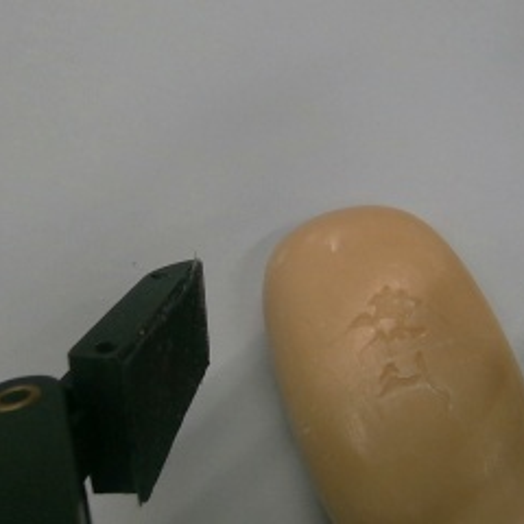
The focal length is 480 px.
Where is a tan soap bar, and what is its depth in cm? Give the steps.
Pixel: (409, 409)
Opposite edges: (286, 408), (506, 345)
Apparent size = sqrt((506 - 286)**2 + (408 - 345)**2) = 229 px
True size ~ 5.4 cm
Depth = focal length * true size / apparent size = 480 * 5.4 / 229 = 11.3 cm
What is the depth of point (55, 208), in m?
0.151
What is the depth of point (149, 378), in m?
0.072
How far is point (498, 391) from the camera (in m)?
0.106
